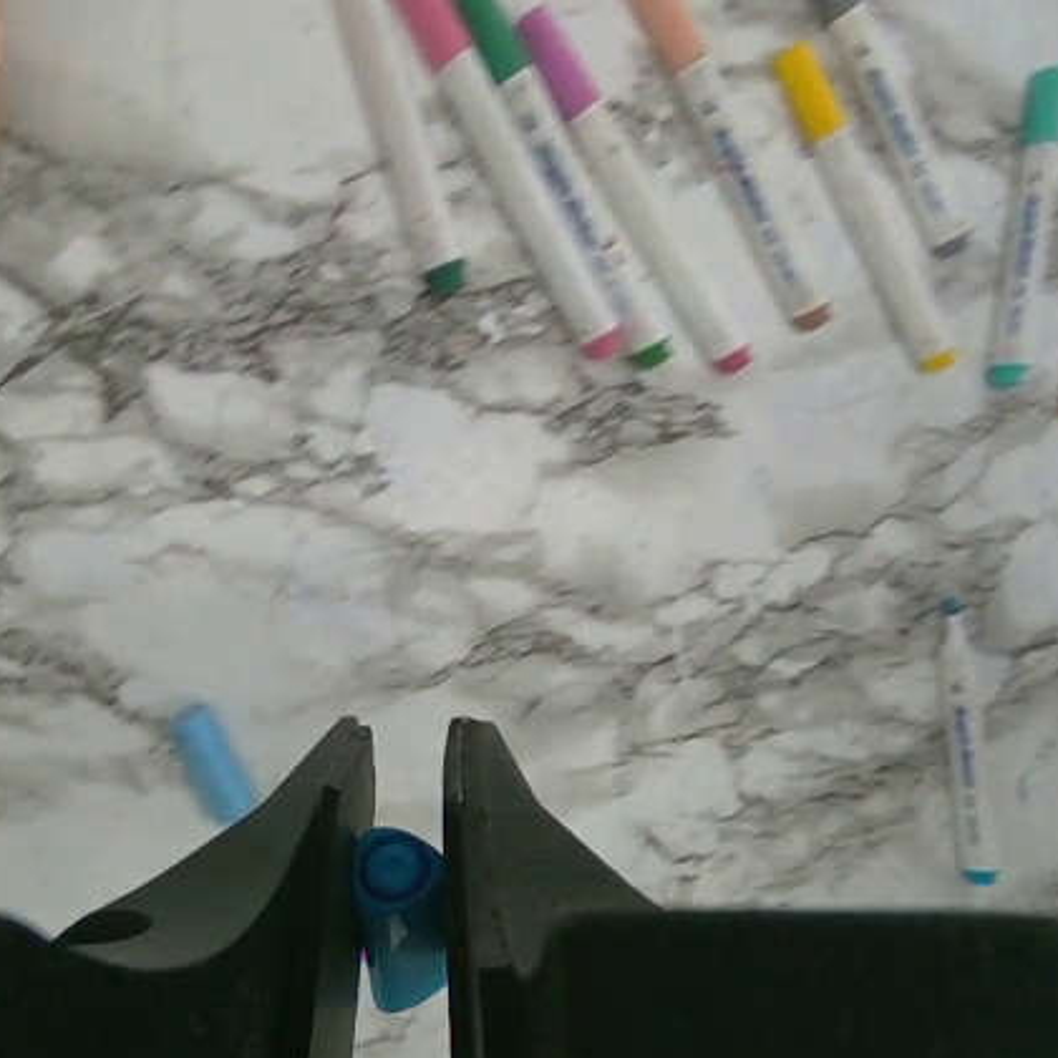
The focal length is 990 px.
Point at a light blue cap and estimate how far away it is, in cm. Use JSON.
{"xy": [1046, 86], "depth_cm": 37.3}
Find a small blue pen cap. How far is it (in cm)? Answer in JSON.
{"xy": [396, 867], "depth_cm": 11.7}
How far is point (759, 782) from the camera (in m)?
0.338
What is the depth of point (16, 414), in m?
0.237
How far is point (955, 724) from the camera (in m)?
0.368
